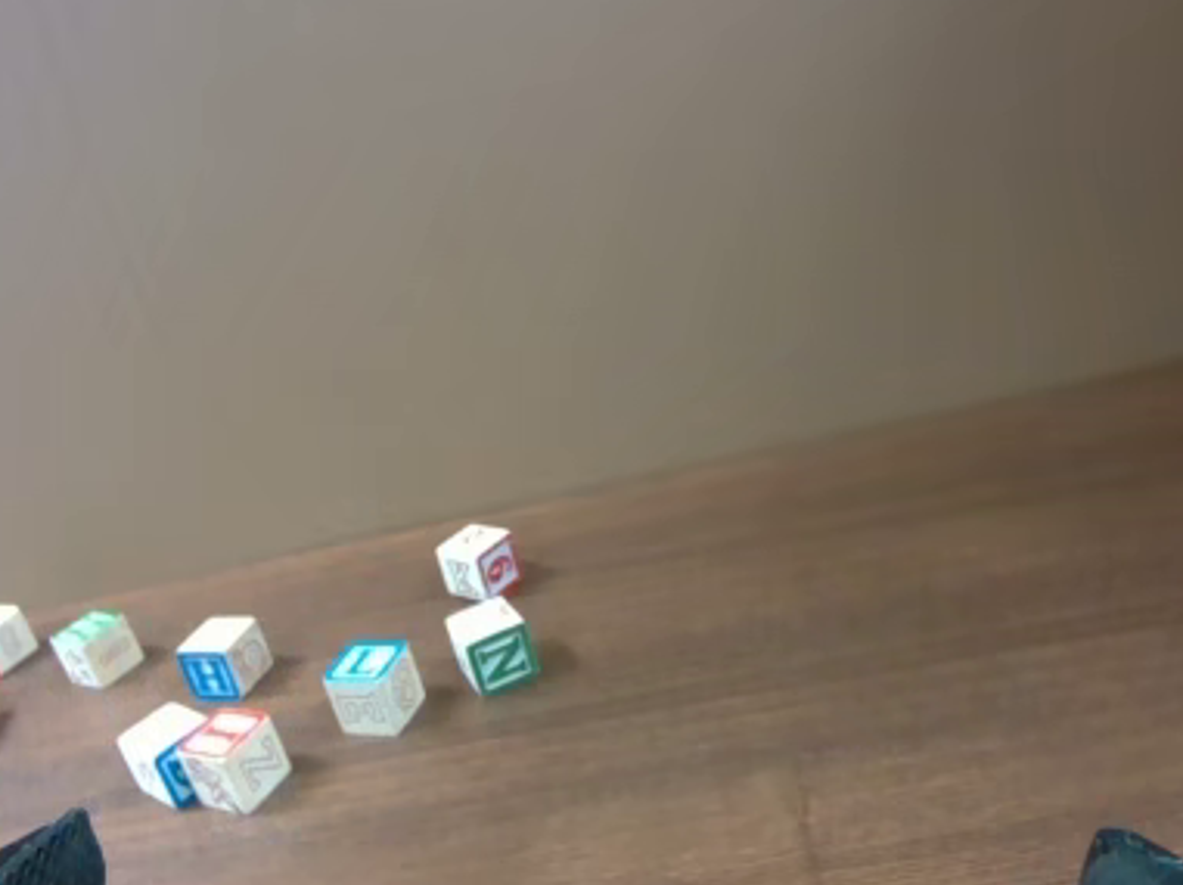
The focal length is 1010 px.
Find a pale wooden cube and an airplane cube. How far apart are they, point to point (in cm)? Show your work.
Pale wooden cube: pixel (237, 759), depth ≈ 41.1 cm
Airplane cube: pixel (374, 690), depth ≈ 43.6 cm
Difference across the image ≈ 5.6 cm
Depth difference = 43.6 - 41.1 = 2.5 cm
Distance = √(difference across the image² + depth difference²) = √(5.6² + 2.5²) = 6.1 cm
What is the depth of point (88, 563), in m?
0.658
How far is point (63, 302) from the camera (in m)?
0.588
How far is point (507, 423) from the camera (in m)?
0.630
